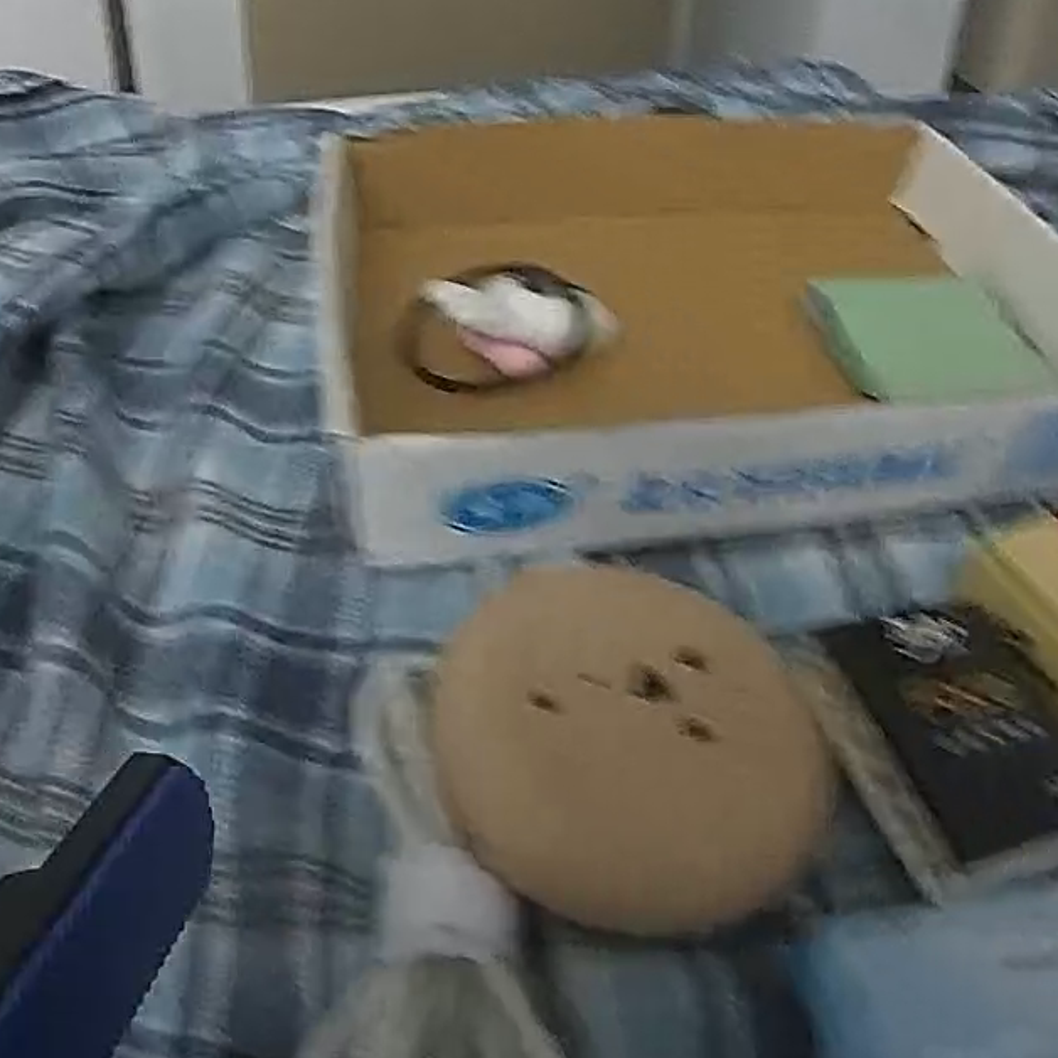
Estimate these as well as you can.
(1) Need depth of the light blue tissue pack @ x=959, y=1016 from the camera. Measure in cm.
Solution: approximately 14 cm
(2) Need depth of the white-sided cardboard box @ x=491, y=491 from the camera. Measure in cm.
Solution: approximately 23 cm
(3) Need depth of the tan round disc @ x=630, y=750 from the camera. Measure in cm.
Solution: approximately 18 cm
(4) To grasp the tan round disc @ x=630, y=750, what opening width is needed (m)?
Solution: approximately 0.08 m
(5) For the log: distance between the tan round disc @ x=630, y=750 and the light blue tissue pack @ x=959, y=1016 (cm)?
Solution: approximately 8 cm
